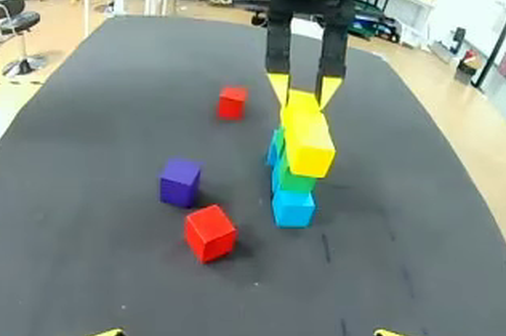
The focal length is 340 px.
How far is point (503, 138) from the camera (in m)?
2.700
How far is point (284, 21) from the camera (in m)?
0.265
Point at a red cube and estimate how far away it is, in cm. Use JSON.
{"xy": [210, 232], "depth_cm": 26.1}
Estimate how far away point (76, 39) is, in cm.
232.2
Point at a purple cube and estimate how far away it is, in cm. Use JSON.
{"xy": [178, 184], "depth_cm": 28.9}
